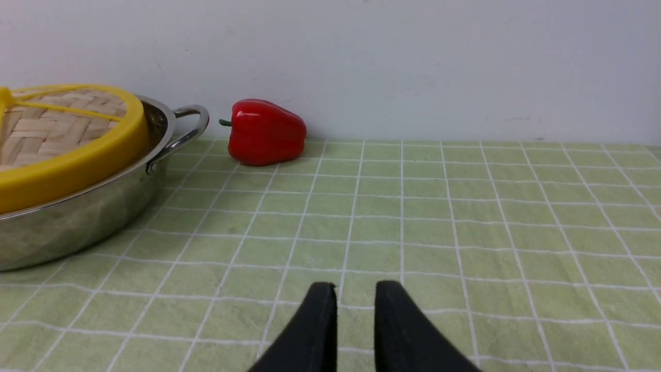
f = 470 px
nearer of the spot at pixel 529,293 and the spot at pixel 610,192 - The spot at pixel 529,293
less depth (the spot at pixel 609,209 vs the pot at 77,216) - The pot at 77,216
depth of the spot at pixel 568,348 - 29 cm
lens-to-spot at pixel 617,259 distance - 36 cm
